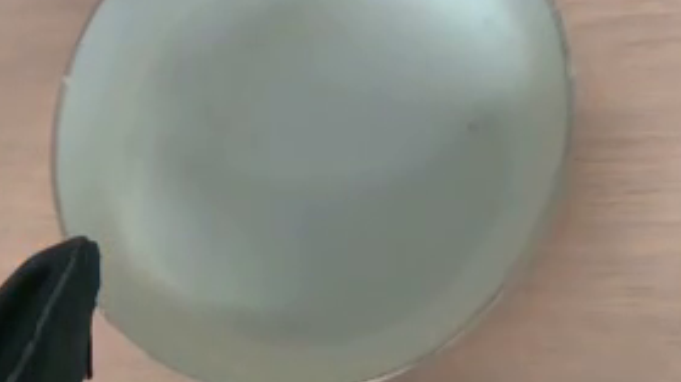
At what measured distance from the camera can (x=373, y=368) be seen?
211mm

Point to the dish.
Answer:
[312,118]

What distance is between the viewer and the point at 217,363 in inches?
8.47

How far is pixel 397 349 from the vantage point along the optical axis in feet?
0.682

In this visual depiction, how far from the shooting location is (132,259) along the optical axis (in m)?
0.240

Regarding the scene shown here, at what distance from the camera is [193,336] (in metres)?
0.223
